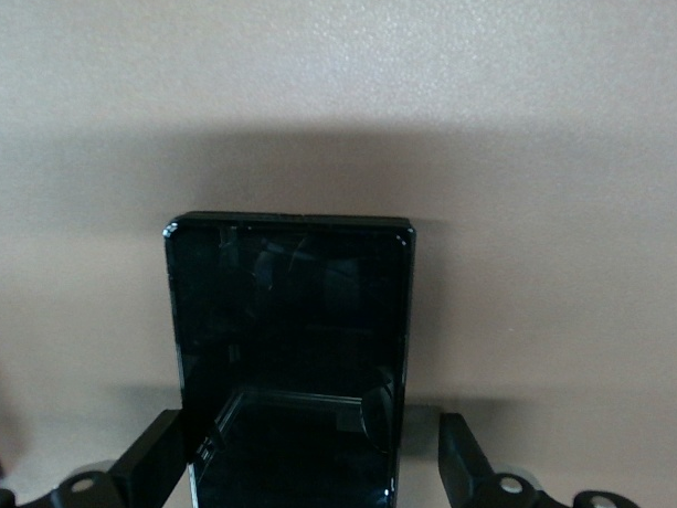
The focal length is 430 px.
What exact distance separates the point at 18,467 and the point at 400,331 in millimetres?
161

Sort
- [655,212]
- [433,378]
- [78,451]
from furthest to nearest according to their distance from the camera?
1. [78,451]
2. [433,378]
3. [655,212]

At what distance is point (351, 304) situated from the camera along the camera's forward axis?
0.383 ft

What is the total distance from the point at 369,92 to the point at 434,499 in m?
0.142

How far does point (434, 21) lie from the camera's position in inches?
4.19

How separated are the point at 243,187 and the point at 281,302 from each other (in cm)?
3.5

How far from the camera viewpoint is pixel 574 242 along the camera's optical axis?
0.399 feet

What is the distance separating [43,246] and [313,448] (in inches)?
4.16

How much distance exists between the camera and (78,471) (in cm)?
15.9

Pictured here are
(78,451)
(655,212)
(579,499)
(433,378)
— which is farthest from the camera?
(78,451)

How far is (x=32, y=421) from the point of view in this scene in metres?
0.157

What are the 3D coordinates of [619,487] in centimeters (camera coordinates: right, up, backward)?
(9.9, -8.2, -14.8)

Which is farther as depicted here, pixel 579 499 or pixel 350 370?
pixel 350 370

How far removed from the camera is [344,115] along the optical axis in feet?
0.378

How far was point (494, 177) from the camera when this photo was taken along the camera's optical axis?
0.117 meters

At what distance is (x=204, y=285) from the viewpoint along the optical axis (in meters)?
0.120

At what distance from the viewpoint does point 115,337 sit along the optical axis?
0.468 feet

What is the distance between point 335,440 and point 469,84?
10.9 cm

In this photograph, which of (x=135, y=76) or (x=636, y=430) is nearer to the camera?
(x=135, y=76)

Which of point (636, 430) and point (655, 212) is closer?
point (655, 212)

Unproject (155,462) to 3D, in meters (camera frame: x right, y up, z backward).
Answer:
(-0.054, -0.062, -0.125)

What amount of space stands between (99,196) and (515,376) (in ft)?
0.460

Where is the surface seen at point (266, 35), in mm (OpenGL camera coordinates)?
(-18, 56, -110)
